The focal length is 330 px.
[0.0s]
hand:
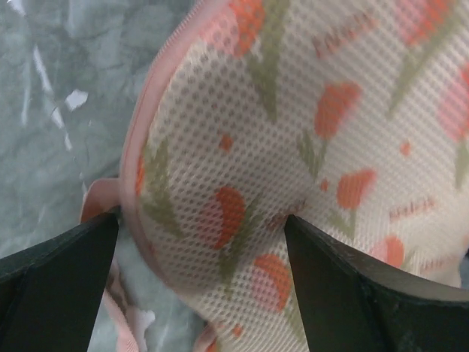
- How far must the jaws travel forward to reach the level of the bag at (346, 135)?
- 1.3 cm
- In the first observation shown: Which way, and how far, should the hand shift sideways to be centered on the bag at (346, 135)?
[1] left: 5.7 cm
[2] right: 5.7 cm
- 2
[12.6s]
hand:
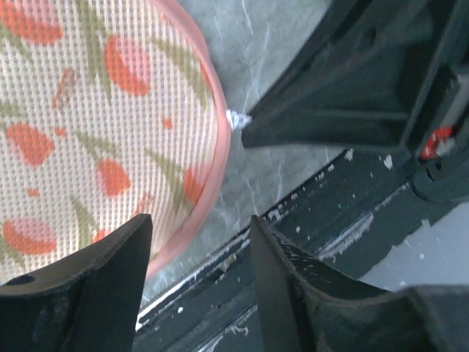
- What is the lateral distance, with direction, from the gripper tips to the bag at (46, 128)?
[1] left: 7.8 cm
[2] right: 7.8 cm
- 1
